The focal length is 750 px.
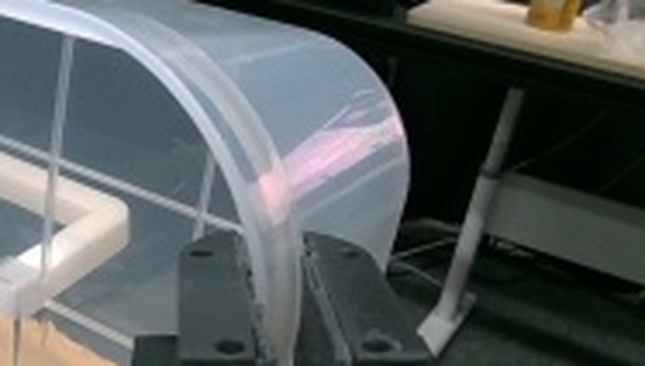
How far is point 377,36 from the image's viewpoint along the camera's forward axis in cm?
102.2

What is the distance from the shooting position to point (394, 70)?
6.263 ft

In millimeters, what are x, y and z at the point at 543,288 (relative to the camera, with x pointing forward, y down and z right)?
(1971, 268, 542)

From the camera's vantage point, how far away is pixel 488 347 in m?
1.698

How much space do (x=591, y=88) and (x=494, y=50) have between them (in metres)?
0.121

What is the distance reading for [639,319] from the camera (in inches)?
75.40

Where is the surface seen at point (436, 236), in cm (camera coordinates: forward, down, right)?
(204.5, 14.4, 29.0)

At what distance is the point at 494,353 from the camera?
168.5cm

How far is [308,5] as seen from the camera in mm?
1075

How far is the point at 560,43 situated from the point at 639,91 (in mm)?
151

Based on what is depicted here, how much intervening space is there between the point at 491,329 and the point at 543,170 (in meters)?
0.372

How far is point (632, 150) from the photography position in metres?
1.759

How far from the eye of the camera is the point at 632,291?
1.940m

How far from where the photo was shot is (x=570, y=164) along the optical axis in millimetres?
1770

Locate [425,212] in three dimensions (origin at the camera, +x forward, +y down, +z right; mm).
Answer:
(2078, 82, 267)
